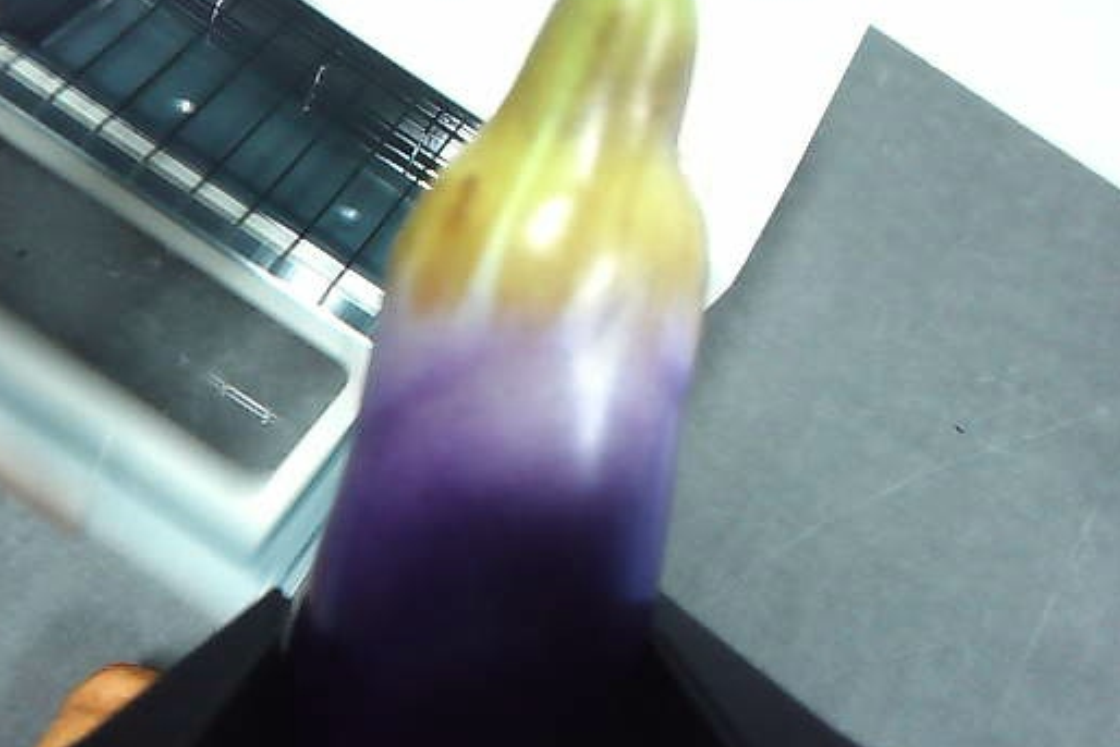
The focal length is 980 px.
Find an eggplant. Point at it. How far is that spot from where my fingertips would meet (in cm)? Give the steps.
Where the fingertips would meet: pixel (458, 615), depth ≈ 12.3 cm
Eggplant: pixel (473, 621), depth ≈ 9.1 cm
Forward = object depth - fingertip depth = 9.1 - 12.3 = -3.2 cm
Right of the fingertips ≈ 0.1 cm
Down from the fingertips ≈ -0.7 cm
Straight-line distance = √(forward² + right² + down²) = √((-3.2)² + 0.1² + (-0.7)²) = 3.3 cm
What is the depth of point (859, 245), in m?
0.619
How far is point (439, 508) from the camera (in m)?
0.093
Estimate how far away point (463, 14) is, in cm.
32.8
